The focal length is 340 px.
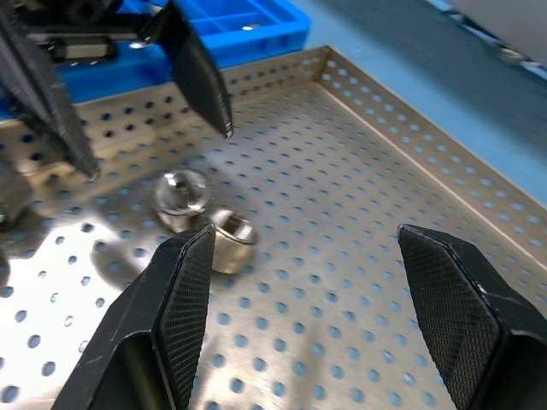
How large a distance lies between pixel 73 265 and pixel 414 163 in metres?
0.270

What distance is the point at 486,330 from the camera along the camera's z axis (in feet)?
0.202

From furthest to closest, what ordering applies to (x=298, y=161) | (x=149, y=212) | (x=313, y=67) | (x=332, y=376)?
(x=313, y=67) > (x=298, y=161) > (x=149, y=212) > (x=332, y=376)

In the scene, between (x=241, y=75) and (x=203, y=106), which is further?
(x=241, y=75)

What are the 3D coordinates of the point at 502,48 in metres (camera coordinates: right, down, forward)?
(0.363, -0.245, 0.517)

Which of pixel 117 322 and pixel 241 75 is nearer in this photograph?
pixel 117 322

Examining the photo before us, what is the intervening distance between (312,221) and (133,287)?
173 millimetres

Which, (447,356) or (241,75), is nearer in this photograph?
(447,356)

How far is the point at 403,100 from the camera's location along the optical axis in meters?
0.294

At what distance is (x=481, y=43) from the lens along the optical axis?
0.521 meters

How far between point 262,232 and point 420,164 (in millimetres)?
167

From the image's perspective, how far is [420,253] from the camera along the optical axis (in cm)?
9.1

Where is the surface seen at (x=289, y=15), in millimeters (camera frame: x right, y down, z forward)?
(17, -173, 303)

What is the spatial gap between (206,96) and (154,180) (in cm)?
7.6

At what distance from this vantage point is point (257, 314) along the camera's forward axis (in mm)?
184

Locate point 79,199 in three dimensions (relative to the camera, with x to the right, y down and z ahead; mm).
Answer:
(-113, -3, 198)

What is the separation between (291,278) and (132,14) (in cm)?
16.6

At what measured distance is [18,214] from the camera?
183 millimetres

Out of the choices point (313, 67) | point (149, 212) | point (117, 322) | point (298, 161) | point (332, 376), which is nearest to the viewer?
point (117, 322)

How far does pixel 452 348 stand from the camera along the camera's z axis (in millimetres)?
72

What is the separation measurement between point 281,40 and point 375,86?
3.74 inches

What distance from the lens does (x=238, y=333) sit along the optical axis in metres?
0.176

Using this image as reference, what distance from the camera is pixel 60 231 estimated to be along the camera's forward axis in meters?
0.183
